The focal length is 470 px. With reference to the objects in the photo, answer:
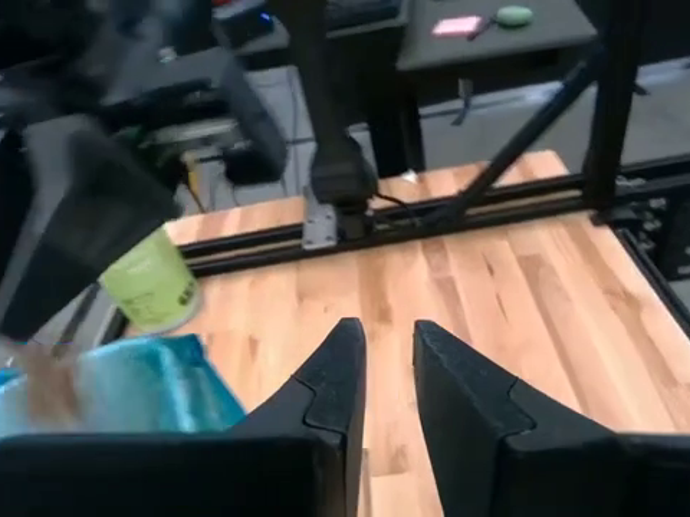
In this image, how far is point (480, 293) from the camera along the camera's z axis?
61.2cm

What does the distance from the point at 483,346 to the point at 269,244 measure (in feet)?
1.282

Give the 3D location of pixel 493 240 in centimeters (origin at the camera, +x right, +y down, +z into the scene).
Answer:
(21.9, -2.6, 68.2)

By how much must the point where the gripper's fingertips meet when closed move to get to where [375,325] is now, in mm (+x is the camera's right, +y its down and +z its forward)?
(29, 68, 503)

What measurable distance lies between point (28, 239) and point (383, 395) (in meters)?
0.432

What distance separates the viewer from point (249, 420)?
61 millimetres

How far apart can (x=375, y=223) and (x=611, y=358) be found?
1.237 feet

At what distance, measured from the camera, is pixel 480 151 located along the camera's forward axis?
2284mm

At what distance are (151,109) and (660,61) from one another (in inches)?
119.15

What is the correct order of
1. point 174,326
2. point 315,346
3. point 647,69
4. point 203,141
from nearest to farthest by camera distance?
point 203,141 < point 315,346 < point 174,326 < point 647,69

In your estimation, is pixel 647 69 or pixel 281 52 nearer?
pixel 281 52

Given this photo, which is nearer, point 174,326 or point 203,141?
point 203,141

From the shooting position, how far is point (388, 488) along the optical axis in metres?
0.452

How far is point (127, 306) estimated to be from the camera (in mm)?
655

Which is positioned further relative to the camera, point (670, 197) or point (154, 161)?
point (670, 197)

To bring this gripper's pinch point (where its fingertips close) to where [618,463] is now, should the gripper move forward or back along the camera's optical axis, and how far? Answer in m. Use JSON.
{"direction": "back", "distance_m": 0.071}

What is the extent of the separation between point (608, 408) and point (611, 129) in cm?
36.2

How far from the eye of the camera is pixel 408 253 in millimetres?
700

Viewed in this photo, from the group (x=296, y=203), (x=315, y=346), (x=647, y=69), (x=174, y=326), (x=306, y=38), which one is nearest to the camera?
(x=306, y=38)

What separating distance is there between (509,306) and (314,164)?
1.038 feet

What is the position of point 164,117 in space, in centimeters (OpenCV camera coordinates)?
(-6.9, -5.4, 18.0)

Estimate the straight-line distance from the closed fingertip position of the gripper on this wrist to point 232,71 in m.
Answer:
0.114

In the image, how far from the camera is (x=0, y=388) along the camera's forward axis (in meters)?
0.259

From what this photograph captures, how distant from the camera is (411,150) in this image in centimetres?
107.1

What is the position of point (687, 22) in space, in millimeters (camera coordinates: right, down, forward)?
(1728, -1191, 2300)

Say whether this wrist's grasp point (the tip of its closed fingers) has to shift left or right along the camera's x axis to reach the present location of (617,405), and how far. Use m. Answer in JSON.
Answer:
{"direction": "right", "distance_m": 0.266}

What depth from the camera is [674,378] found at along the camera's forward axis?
47.2cm
